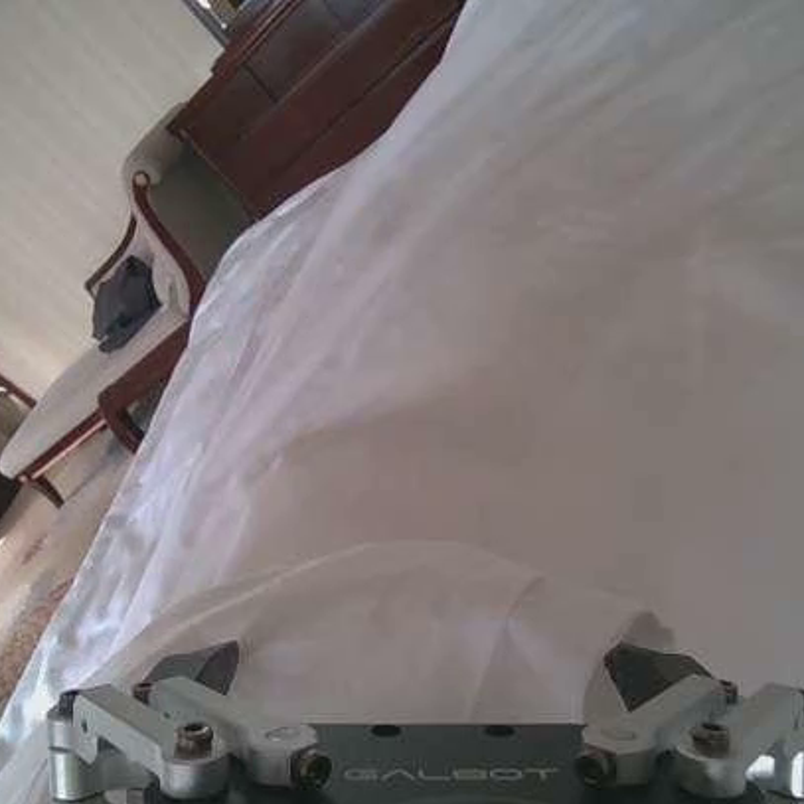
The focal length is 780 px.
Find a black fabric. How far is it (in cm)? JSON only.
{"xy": [125, 307], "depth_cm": 337.7}
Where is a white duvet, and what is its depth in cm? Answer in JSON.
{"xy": [652, 324], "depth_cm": 33.6}
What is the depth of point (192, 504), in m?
0.539
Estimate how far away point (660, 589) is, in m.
0.250
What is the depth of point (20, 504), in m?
4.781
